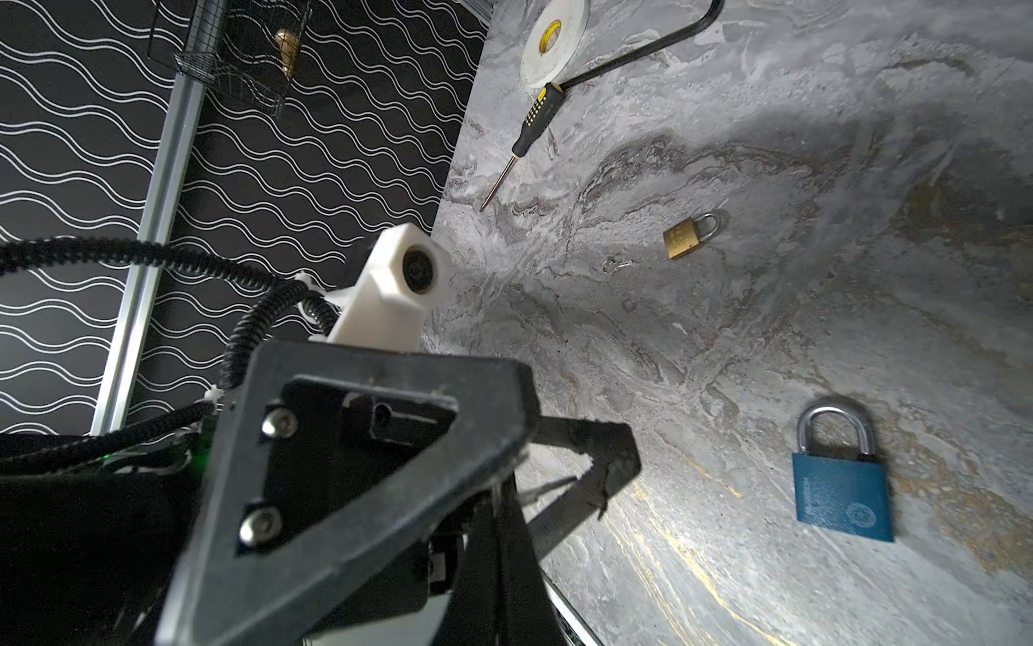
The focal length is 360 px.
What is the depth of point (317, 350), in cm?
9.5
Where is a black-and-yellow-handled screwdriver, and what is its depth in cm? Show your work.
Position in the image: (550, 99)
Edges: (480, 210), (559, 85)
Span in pixels = √((559 − 480)² + (210 − 85)²) = 148 px
Physical span ≈ 19.2 cm
Distance from the camera = focal length × physical span / span in pixels = 360 × 19.2 / 148 = 46.7 cm
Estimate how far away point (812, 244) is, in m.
0.230
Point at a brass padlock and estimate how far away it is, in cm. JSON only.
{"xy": [683, 238], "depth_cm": 28.7}
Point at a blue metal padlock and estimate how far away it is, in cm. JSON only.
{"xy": [841, 487], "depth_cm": 19.0}
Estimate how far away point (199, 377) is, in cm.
58.7
